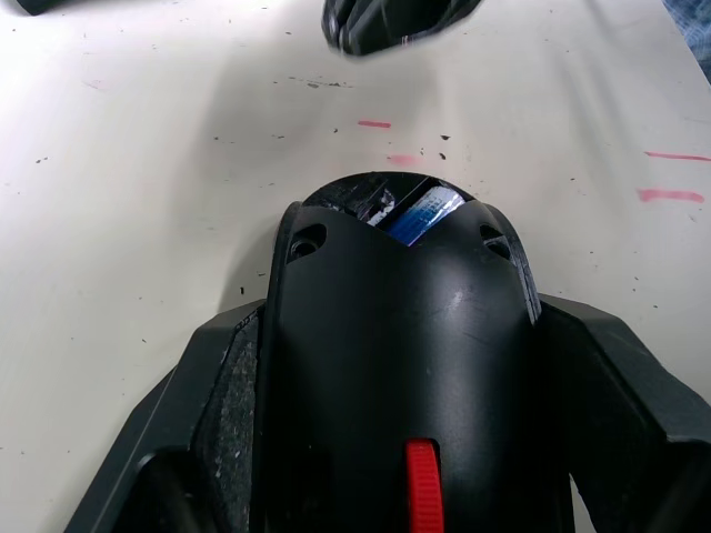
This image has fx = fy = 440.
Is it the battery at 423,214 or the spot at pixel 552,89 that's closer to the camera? battery at 423,214
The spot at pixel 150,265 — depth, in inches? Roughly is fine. 5
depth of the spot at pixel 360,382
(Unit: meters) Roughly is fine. 0.08
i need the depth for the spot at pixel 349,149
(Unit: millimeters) 154
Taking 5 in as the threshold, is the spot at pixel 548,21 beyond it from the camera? Yes.
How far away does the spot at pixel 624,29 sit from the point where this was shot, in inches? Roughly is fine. 8
